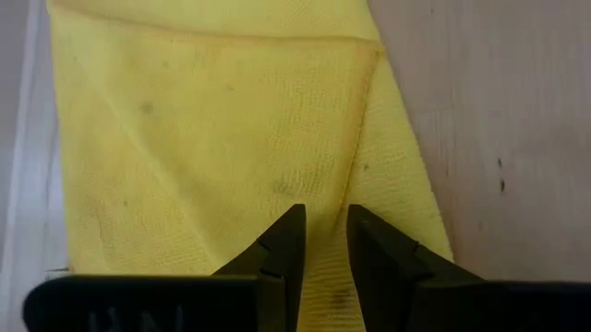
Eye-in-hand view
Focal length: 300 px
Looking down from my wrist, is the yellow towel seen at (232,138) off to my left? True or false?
True

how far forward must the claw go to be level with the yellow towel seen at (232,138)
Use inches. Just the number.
1.3

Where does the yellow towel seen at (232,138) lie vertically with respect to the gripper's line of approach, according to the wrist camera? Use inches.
0.9 up

